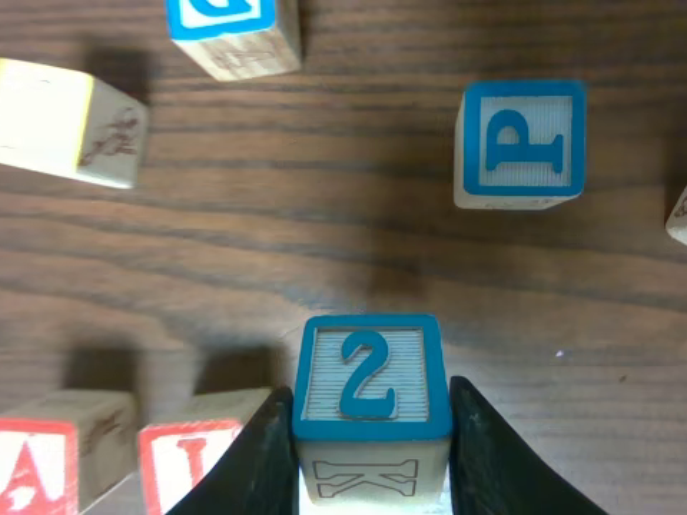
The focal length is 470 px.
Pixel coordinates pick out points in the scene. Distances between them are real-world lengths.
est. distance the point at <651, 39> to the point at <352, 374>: 137 millimetres
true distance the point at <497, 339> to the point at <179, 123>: 128 millimetres
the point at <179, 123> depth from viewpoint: 161 millimetres
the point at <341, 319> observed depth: 103 millimetres
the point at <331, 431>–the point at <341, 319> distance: 27 millimetres
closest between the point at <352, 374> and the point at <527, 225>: The point at <352, 374>
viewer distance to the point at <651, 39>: 137 millimetres
